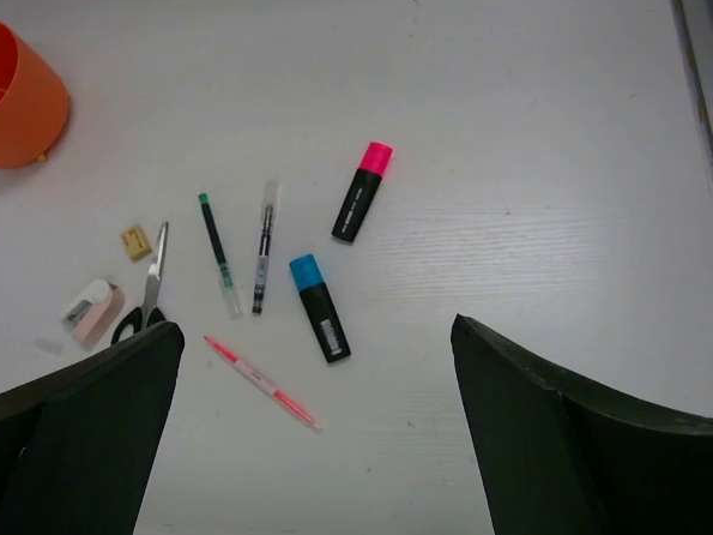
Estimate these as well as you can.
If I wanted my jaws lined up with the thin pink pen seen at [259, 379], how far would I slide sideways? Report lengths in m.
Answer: Left: 0.062 m
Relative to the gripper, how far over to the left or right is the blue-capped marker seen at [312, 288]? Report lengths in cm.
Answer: Left: 1.2 cm
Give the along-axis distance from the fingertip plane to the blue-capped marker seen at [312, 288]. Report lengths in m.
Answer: Approximately 0.192 m
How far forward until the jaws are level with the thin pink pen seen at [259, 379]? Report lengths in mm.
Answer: Approximately 125 mm
